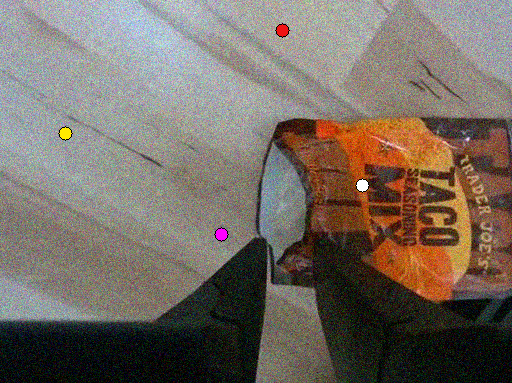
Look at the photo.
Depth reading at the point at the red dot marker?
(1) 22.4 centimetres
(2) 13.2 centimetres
(2) 13.2 centimetres
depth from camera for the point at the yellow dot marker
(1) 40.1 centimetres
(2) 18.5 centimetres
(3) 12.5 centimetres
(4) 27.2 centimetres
(3) 12.5 centimetres
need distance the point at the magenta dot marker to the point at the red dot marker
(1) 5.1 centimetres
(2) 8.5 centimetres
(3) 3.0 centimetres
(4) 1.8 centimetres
(2) 8.5 centimetres
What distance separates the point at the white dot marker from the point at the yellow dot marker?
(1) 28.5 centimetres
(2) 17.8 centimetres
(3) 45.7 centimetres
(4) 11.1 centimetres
(4) 11.1 centimetres
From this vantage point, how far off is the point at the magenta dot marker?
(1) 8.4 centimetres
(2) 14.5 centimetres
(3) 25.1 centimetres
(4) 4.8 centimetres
(2) 14.5 centimetres
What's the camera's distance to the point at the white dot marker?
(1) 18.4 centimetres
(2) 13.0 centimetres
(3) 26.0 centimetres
(2) 13.0 centimetres
